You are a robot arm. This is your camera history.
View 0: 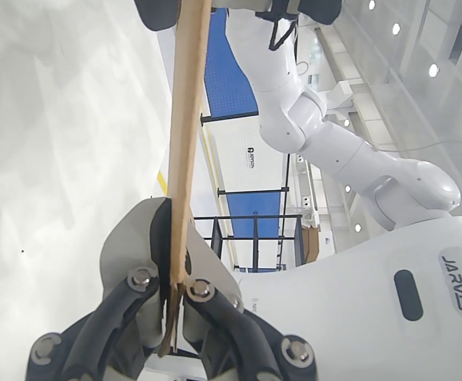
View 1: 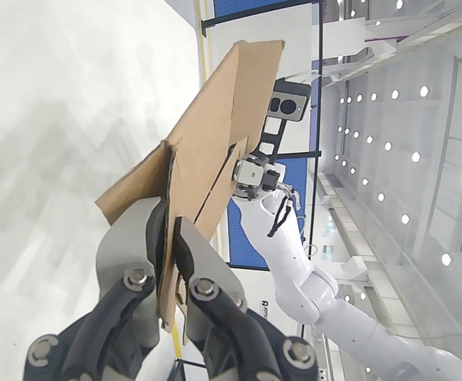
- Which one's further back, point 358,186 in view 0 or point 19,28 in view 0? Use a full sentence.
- Between point 358,186 in view 0 and point 19,28 in view 0, the more distant from the lens is point 358,186 in view 0.
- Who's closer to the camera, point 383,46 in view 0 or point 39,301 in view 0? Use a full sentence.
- Of point 383,46 in view 0 and point 39,301 in view 0, nearest the camera position is point 39,301 in view 0.
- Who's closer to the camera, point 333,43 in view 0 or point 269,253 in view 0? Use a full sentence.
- In the comparison between point 333,43 in view 0 and point 269,253 in view 0, the closer to the camera is point 269,253 in view 0.
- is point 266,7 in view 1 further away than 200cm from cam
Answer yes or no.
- yes
